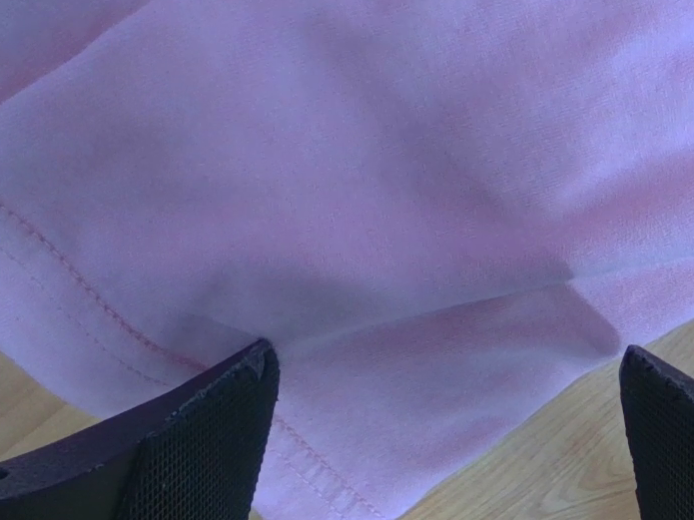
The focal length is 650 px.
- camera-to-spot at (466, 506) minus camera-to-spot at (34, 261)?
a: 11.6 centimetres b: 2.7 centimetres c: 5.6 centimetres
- c
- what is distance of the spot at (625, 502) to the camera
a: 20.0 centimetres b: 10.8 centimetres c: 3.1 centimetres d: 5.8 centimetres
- a
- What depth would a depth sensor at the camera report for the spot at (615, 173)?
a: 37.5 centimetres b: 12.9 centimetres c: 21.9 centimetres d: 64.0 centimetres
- b
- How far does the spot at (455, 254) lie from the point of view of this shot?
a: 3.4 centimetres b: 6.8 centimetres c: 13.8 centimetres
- c
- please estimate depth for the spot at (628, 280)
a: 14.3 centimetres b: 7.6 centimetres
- a
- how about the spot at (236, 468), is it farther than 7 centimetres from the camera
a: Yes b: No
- a
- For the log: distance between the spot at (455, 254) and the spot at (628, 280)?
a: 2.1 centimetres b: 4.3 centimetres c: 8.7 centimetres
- b
